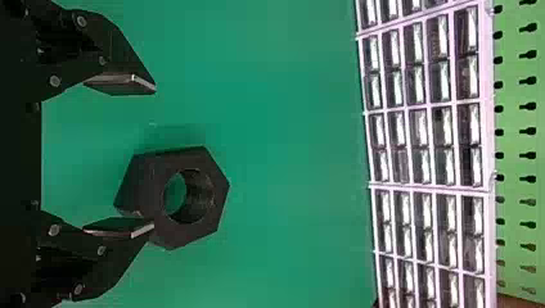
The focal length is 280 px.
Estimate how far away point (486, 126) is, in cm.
47.8
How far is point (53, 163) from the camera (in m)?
0.216
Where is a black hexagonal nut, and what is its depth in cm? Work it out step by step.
Position in the image: (192, 222)
Opposite edges: (116, 207), (227, 192)
Span in pixels = sqrt((227 - 116)^2 + (207 - 192)^2) = 112 px
True span ≈ 9.9 cm
Depth = focal length * true span / span in pixels = 280 * 9.9 / 112 = 24.8 cm
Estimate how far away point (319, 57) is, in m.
0.496
